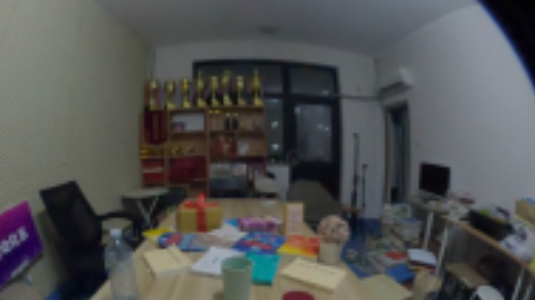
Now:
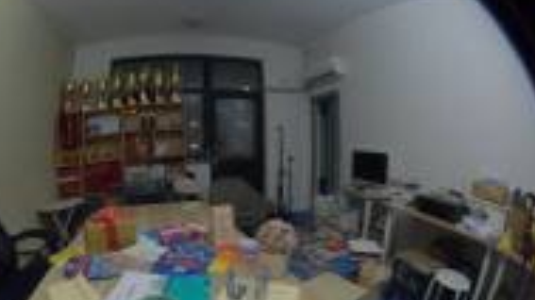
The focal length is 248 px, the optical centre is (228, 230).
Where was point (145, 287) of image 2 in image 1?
[227, 258]
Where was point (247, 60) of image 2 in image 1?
[323, 67]
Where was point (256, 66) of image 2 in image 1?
[332, 73]
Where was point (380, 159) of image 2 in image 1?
[443, 173]
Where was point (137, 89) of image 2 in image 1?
[220, 91]
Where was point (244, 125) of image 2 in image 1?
[325, 130]
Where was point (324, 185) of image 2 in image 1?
[395, 194]
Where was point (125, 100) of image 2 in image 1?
[210, 101]
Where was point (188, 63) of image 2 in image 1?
[267, 68]
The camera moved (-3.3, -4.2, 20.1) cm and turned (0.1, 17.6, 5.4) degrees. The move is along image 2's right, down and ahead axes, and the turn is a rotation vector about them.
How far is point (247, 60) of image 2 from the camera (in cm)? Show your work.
Same point in image 1: (323, 67)
Lens distortion: too large to triangulate
Depth ~ 322.3 cm
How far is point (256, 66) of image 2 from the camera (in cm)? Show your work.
Same point in image 1: (332, 73)
Lens distortion: too large to triangulate
Depth ~ 331.2 cm
